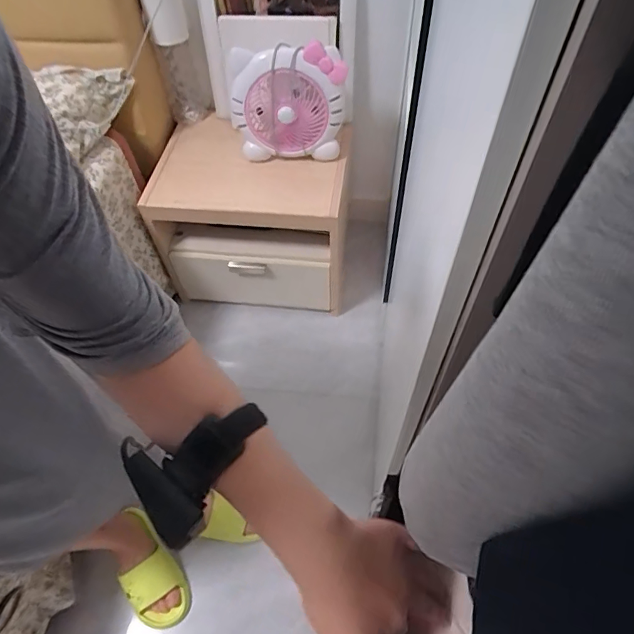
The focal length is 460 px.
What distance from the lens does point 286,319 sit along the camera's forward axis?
1468mm

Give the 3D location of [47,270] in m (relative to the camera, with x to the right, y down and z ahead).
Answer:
(-0.161, -0.028, 0.275)

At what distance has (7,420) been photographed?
0.550 m

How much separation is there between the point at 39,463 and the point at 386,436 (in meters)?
0.807

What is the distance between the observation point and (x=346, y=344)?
1.356 metres

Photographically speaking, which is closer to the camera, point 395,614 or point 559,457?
point 559,457

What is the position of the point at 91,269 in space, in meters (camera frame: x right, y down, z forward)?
(-0.141, -0.030, 0.288)

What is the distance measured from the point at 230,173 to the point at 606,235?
46.28 inches

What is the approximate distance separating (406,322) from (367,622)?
3.253 feet

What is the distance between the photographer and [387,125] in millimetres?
1413

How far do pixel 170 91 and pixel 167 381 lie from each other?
108.7 cm

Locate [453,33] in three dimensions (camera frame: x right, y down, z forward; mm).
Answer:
(259, -538, 875)

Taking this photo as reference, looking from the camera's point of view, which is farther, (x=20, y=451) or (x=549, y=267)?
(x=20, y=451)

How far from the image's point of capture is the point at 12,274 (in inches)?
10.59

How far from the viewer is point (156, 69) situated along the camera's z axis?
44.32 inches

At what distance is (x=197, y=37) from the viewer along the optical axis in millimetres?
1100

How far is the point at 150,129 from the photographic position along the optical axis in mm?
1155

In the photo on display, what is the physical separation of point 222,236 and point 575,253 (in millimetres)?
1219

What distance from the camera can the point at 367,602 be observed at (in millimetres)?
316

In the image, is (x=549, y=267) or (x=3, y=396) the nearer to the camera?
(x=549, y=267)

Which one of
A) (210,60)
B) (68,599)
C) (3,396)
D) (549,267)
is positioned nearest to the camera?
(549,267)

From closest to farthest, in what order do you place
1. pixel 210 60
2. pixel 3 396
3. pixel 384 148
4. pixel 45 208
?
pixel 45 208
pixel 3 396
pixel 210 60
pixel 384 148
